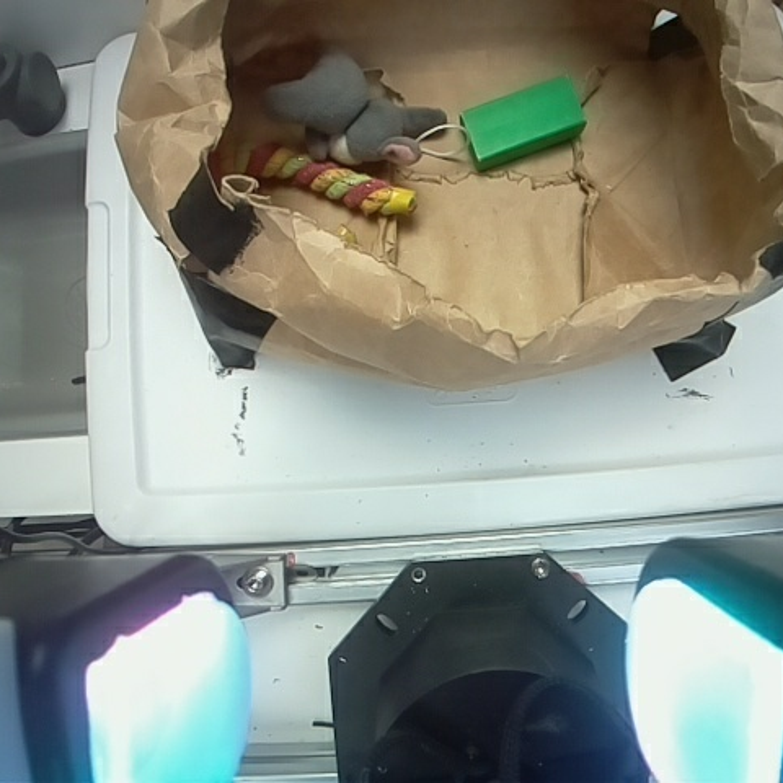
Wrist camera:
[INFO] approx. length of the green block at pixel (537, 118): 61 millimeters.
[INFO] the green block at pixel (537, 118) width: 33 millimeters.
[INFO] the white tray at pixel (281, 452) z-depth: 276 millimeters.
